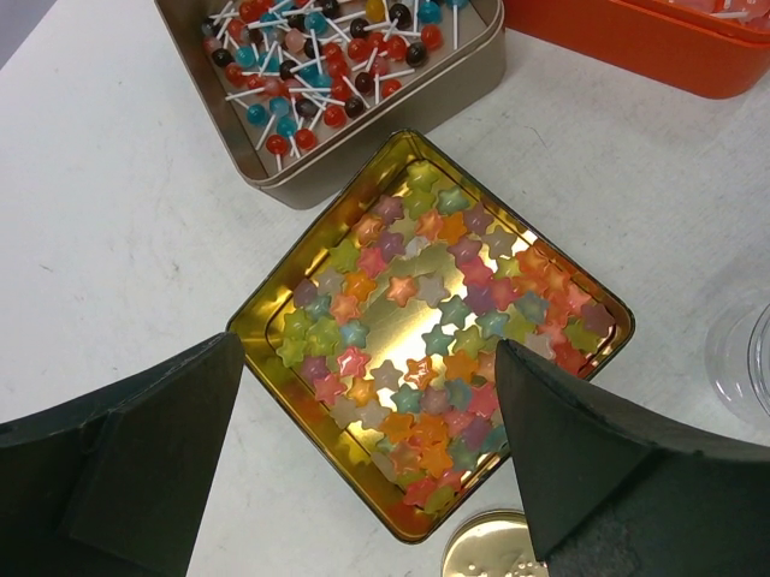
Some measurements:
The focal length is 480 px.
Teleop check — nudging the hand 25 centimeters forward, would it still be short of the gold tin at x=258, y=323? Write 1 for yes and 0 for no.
0

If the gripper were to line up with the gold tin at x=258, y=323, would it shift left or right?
left

